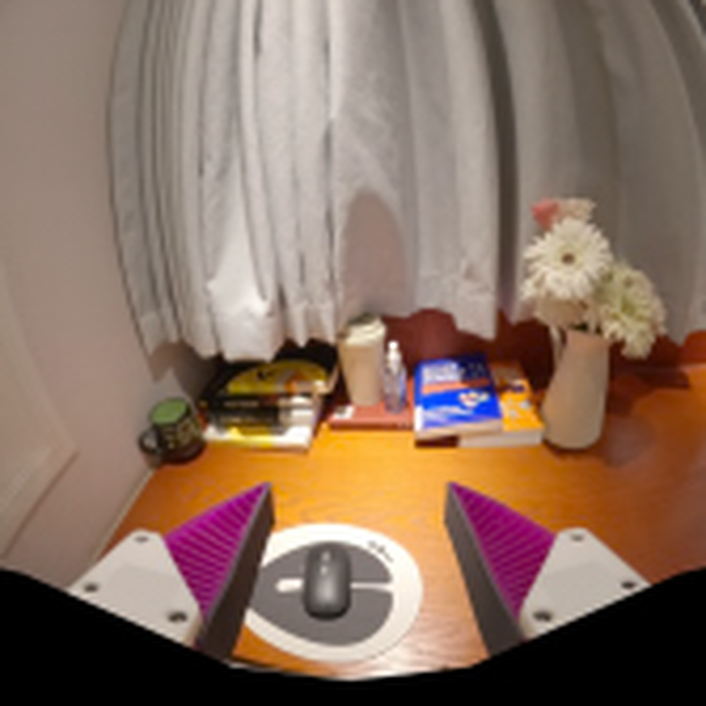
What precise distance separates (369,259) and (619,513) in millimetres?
565

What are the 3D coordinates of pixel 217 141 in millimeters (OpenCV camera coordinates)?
(-198, -308, 451)

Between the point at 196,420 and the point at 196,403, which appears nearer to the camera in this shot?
the point at 196,420

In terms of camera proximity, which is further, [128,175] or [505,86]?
[128,175]

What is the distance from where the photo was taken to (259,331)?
531 mm

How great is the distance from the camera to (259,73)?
394 mm

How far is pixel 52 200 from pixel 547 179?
2.448 feet

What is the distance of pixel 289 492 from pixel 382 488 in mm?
148

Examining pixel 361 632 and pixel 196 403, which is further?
pixel 196 403

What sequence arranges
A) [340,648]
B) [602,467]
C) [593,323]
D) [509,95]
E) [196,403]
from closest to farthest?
[340,648] → [593,323] → [509,95] → [602,467] → [196,403]

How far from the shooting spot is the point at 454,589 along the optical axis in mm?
374

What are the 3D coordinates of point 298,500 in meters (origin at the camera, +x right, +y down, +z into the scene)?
(-0.085, 0.231, 0.541)

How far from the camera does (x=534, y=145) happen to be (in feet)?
1.446

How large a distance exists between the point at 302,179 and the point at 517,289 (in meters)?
0.378

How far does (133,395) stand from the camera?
58.2cm

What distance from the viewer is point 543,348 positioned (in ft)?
2.360

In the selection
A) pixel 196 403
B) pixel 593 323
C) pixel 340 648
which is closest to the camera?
pixel 340 648

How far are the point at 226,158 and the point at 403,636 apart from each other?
2.216ft

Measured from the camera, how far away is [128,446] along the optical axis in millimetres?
558

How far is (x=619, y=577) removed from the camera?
0.063m

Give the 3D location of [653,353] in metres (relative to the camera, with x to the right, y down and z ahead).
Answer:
(0.726, 0.005, 0.669)

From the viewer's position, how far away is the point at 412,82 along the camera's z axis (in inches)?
19.99

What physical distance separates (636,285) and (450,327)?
394 millimetres
